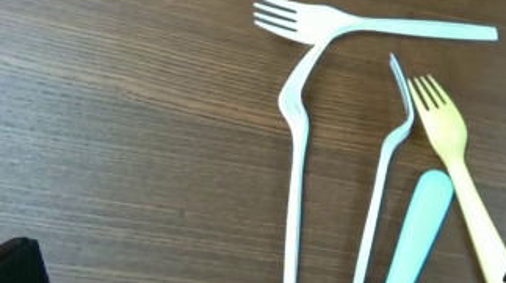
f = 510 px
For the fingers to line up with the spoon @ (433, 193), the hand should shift 86 millimetres right.
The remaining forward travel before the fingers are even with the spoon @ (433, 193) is 175 millimetres.
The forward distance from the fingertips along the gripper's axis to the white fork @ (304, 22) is 238 millimetres.
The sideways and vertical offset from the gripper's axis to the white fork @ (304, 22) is 9 millimetres right and 36 millimetres down.
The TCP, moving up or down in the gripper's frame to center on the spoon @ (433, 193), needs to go 121 millimetres down.
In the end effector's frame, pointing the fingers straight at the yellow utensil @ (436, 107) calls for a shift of 92 millimetres right and 82 millimetres down.
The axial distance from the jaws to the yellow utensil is 210 millimetres.
